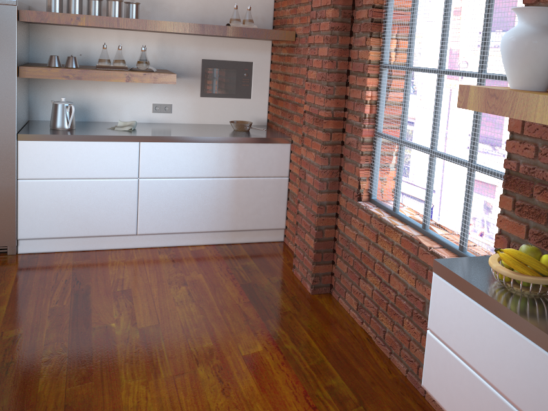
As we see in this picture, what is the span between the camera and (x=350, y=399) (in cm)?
271

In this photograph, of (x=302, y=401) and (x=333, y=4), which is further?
(x=333, y=4)

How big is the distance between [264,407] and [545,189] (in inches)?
59.6

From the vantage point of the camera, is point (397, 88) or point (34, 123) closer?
point (397, 88)

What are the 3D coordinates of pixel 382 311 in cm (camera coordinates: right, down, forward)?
(59, 57, 315)

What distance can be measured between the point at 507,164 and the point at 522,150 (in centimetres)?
9

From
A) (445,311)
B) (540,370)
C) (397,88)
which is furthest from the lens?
(397,88)

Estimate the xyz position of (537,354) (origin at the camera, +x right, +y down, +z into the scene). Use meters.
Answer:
(0.70, 0.39, 1.55)

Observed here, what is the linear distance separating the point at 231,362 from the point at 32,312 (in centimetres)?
122

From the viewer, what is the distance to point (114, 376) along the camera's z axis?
9.17 feet

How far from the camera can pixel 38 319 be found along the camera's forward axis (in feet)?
10.8

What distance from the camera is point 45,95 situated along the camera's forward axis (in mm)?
4554

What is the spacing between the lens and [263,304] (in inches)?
142

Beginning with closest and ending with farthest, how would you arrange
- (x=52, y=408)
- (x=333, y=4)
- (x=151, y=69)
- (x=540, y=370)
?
(x=540, y=370) → (x=52, y=408) → (x=333, y=4) → (x=151, y=69)

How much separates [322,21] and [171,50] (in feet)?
5.70

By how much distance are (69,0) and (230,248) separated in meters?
2.21

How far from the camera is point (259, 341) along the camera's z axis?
10.4ft

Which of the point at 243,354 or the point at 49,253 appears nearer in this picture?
the point at 243,354

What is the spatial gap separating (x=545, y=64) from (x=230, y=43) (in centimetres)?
360

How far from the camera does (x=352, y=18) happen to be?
3.93m

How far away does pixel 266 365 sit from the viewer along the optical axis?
9.67ft

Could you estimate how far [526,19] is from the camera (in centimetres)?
162

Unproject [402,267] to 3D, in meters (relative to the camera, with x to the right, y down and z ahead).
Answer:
(0.65, 0.31, 2.91)
